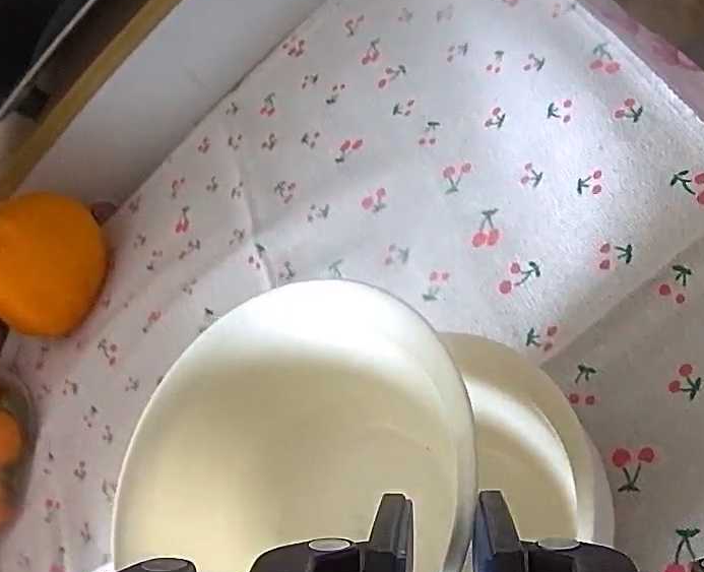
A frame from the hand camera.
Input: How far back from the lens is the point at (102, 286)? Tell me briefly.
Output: Depth: 48.2 cm.
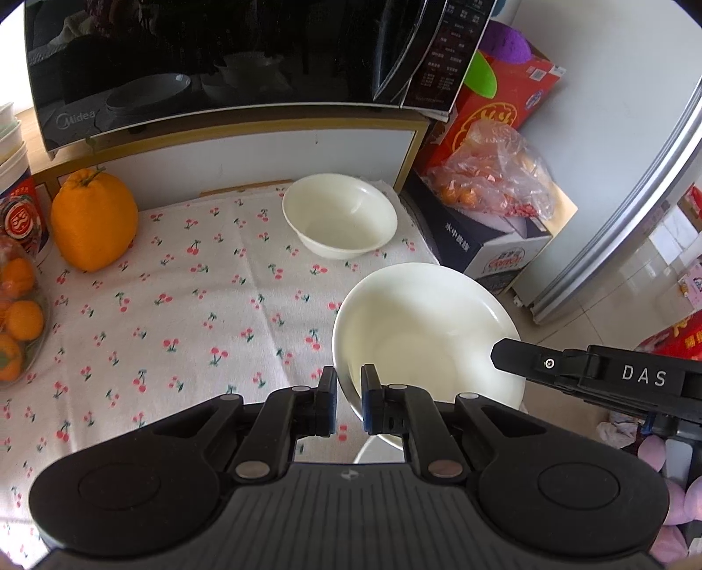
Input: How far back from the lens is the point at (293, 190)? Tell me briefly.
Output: Depth: 31.3 cm.
